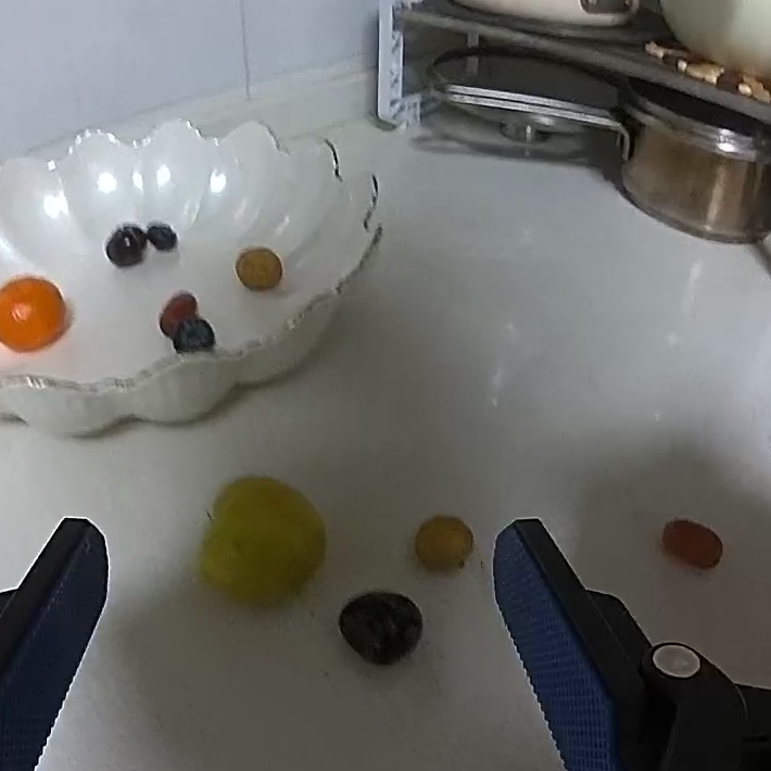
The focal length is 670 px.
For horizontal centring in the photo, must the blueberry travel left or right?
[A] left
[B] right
B
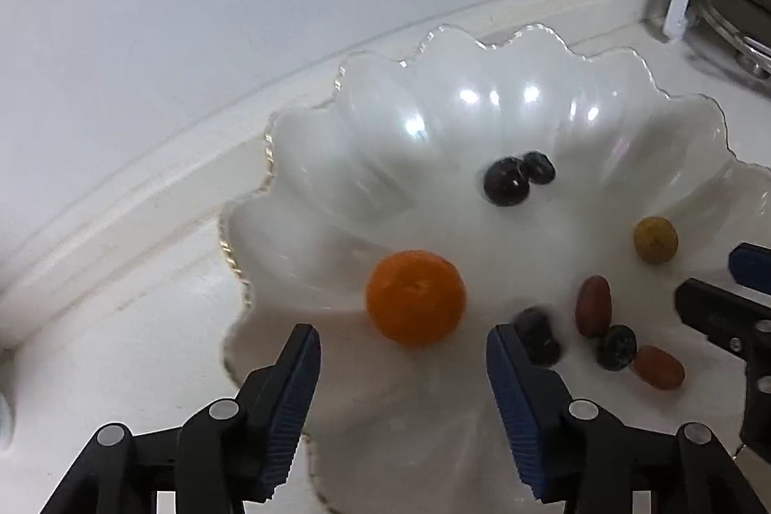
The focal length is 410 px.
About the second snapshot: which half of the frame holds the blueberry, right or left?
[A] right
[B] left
A
